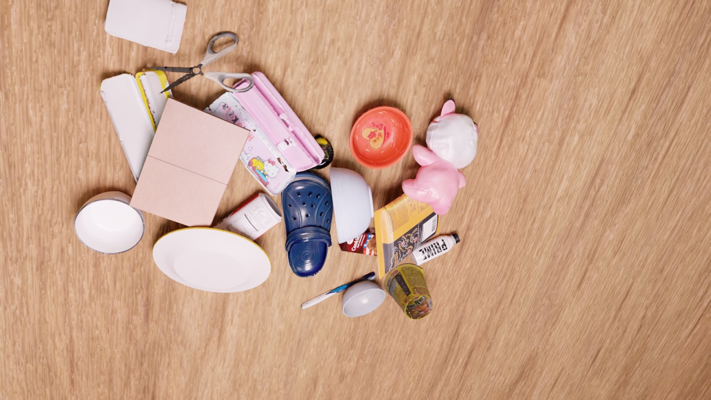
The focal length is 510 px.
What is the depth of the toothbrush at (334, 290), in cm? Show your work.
Edges: (300, 307), (375, 274)
Physical size parallel to the image plane ≈ 18.9 cm
Size in the image = √((375 − 300)² + (307 − 274)²) = 82 px
Depth = focal length × physical size / size in the image = 510 × 18.9 / 82 = 117.5 cm
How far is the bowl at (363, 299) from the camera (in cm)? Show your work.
Edges: (342, 299), (385, 299)
Physical size parallel to the image plane ≈ 9.9 cm
Size in the image = 385 − 342 = 43 px
Depth = focal length × physical size / size in the image = 510 × 9.9 / 43 = 117.4 cm
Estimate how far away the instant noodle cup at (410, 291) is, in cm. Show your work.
Edges: (399, 265), (416, 319)
Physical size parallel to the image plane ≈ 13.0 cm
Size in the image = √((416 − 399)² + (319 − 265)²) = 57 px
Depth = focal length × physical size / size in the image = 510 × 13.0 / 57 = 116.3 cm
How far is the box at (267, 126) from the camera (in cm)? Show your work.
Edges: (225, 93), (291, 181)
Physical size parallel to the image plane ≈ 19.6 cm
Size in the image = √((291 − 225)² + (181 − 93)²) = 110 px
Depth = focal length × physical size / size in the image = 510 × 19.6 / 110 = 90.9 cm
